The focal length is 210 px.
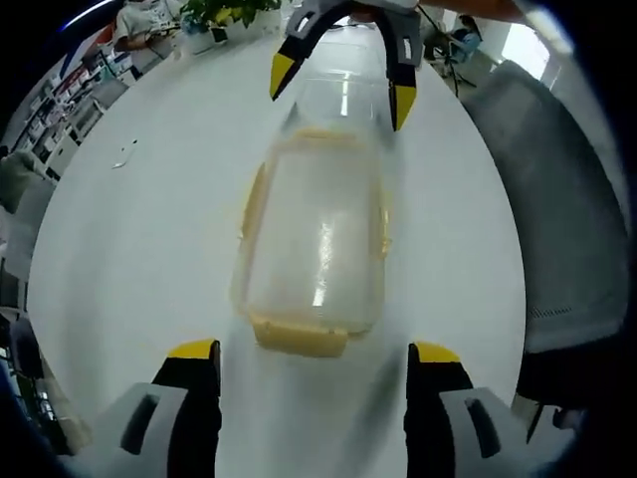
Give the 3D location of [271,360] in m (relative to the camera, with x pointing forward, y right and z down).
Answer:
(0.135, -0.032, 0.083)

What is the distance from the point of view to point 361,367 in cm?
13.2

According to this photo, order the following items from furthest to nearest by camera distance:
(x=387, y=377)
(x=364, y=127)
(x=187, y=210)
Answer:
(x=364, y=127), (x=187, y=210), (x=387, y=377)

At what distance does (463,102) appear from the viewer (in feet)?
0.860

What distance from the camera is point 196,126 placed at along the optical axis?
23.4 cm

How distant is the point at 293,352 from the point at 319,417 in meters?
0.058

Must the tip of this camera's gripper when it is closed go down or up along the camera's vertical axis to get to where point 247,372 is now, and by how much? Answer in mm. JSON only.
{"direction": "down", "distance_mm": 44}

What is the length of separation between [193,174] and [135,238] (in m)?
0.101

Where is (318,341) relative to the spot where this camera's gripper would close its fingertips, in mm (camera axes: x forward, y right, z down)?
(12, 5, 15)

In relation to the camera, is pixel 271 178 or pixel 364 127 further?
pixel 364 127

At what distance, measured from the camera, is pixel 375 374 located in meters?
0.129

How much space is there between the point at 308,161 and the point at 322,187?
0.116ft

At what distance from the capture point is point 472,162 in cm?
19.9

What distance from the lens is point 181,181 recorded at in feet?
0.645

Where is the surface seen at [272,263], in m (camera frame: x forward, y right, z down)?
(0.161, -0.033, 0.013)

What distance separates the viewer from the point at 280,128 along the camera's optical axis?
217mm

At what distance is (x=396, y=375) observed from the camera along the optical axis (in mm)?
128

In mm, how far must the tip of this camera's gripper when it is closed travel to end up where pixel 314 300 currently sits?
28

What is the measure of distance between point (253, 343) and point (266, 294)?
0.039 metres

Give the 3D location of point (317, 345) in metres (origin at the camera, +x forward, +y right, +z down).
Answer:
(0.136, 0.001, 0.069)

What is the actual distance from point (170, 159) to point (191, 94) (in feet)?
0.703

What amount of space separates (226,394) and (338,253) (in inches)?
5.77

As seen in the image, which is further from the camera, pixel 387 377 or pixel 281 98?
pixel 281 98

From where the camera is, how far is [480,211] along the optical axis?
0.174m

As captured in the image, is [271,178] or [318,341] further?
[271,178]

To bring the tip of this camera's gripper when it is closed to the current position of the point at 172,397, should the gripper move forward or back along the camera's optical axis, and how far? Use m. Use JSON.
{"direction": "back", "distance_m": 0.075}

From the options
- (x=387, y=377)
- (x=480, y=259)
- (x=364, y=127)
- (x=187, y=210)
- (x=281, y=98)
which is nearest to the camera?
(x=387, y=377)
